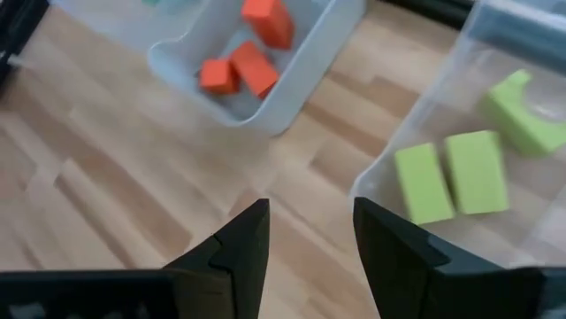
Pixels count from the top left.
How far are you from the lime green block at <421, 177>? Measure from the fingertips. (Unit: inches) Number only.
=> 6.0
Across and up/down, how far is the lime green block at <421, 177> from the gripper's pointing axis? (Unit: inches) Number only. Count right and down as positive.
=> 3.7, 1.5
